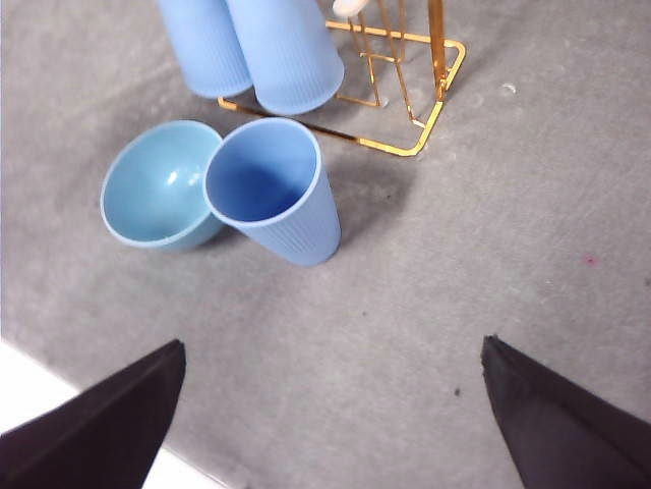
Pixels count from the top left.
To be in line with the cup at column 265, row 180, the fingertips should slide 52 mm to the left.
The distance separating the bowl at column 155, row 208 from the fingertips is 353 mm.
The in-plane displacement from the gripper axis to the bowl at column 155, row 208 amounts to 166 mm to the left and 52 mm down.
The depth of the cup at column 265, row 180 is 351 mm.
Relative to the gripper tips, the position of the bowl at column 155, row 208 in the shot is higher.
